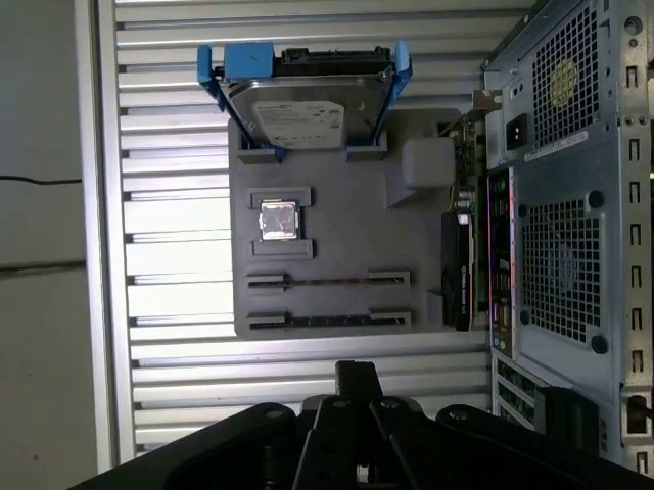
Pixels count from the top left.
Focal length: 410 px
[request] Please tell me whether the upright card at [460, 270] or point [638, 99] is farther from the camera.
A. point [638, 99] B. the upright card at [460, 270]
[reply] B
[request] Range to the square silver chip at [278, 218]?
A. 356 millimetres B. 578 millimetres
[reply] A
[request] How far is point [106, 66] from me, looking through this camera?
A. 370 millimetres B. 183 millimetres
[reply] A
[request] Camera-to-ram at [327, 320] range?
A. 368 millimetres B. 1061 millimetres C. 625 millimetres
[reply] A
